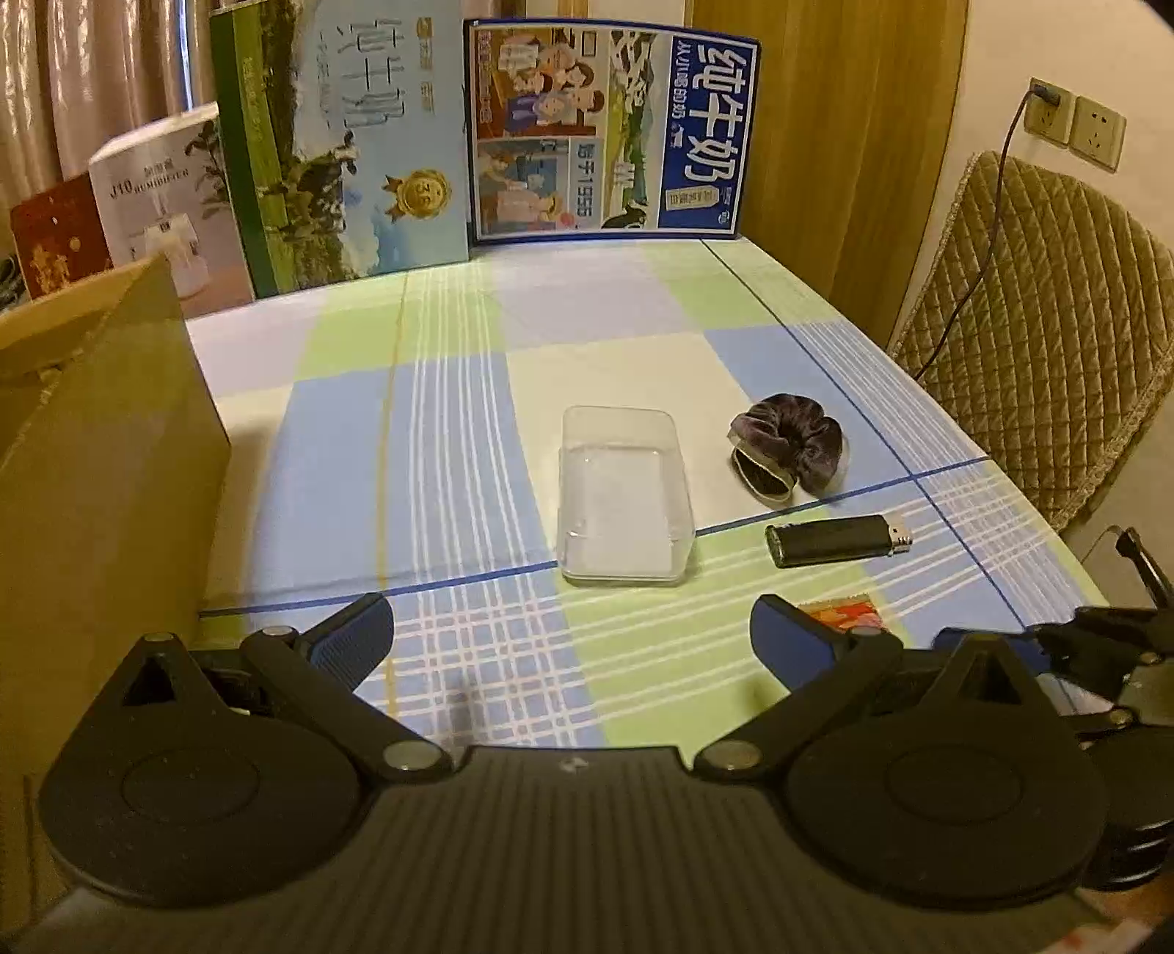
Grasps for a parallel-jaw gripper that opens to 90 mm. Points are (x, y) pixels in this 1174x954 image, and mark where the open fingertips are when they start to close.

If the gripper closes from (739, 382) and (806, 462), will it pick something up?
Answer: No

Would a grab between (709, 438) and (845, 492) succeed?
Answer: Yes

